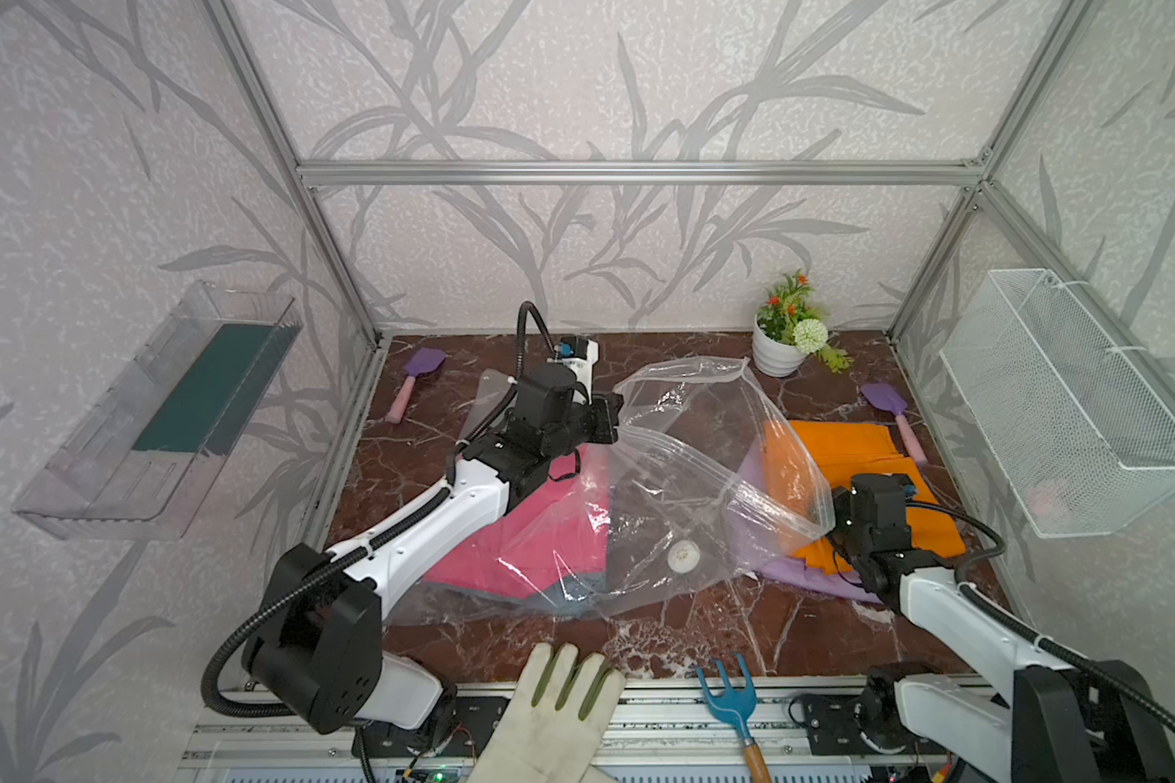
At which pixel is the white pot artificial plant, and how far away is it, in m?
(787, 329), 1.041 m
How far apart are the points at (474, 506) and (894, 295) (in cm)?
104.5
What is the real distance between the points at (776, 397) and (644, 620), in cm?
51.9
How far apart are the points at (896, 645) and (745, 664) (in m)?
0.23
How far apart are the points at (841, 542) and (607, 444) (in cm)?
35.8
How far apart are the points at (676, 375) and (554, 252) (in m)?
0.42
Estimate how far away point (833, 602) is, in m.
0.86
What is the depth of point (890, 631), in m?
0.84
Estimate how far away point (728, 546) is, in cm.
73.7
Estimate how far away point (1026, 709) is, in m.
0.43
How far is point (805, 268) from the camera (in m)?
1.16
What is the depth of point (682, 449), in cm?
80.3
